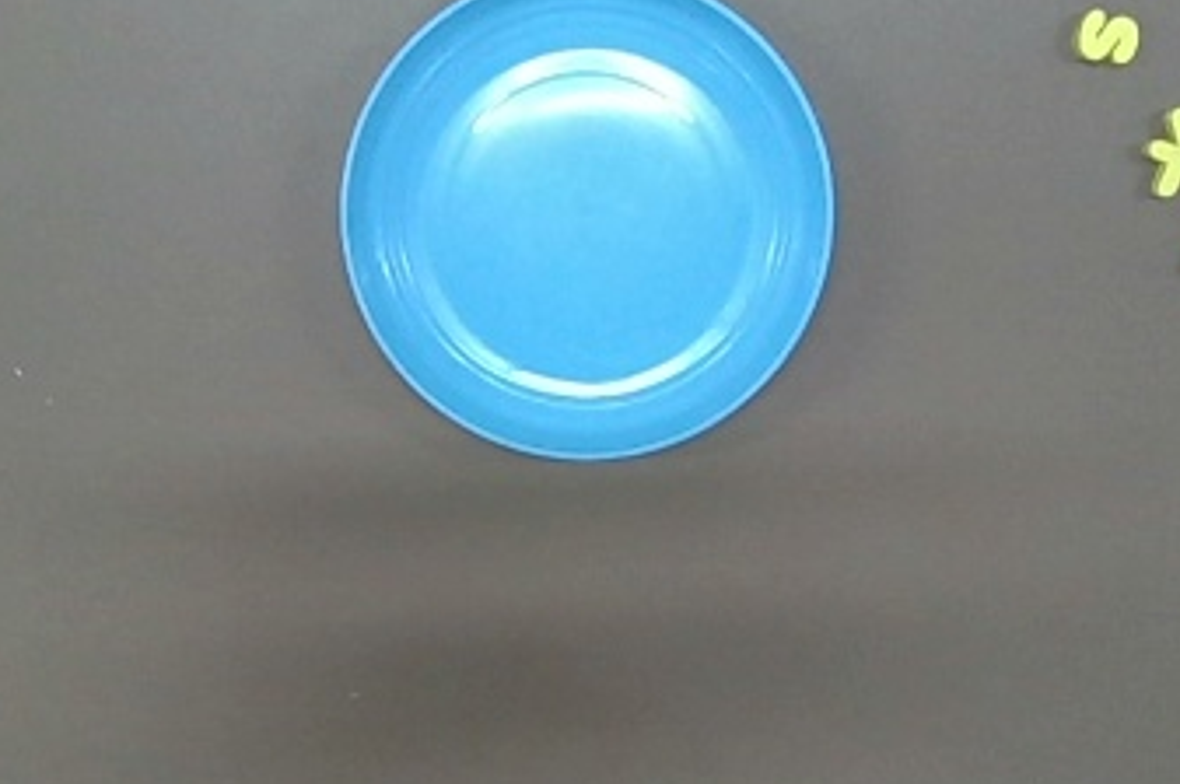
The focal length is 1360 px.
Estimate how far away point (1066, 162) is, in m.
0.564
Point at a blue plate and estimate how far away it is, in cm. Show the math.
Pixel: (586, 201)
Edges: (344, 211), (831, 211)
Size in the image = 831 − 344 = 487 px
Actual size ≈ 19.5 cm
Depth = focal length × actual size / size in the image = 1360 × 19.5 / 487 = 54.5 cm
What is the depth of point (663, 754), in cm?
60.8
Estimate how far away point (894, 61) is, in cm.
55.7
